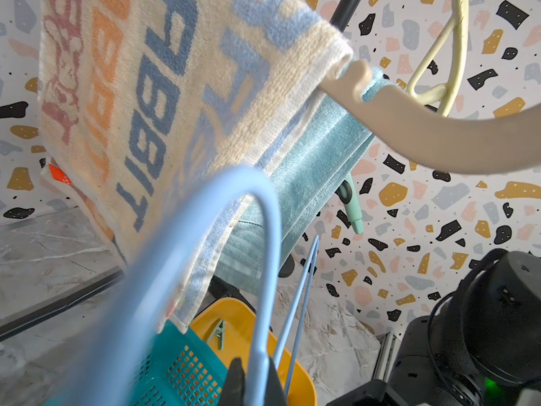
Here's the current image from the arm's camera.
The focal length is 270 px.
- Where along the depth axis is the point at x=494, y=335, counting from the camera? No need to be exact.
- 18cm from the camera.
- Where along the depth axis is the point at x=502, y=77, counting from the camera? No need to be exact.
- 58cm from the camera.
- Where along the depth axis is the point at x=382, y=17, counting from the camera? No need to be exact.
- 63cm from the camera.
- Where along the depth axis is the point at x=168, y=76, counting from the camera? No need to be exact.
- 20cm from the camera.
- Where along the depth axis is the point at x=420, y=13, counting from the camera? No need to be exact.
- 61cm from the camera.
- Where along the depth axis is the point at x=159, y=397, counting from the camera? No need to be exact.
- 39cm from the camera.
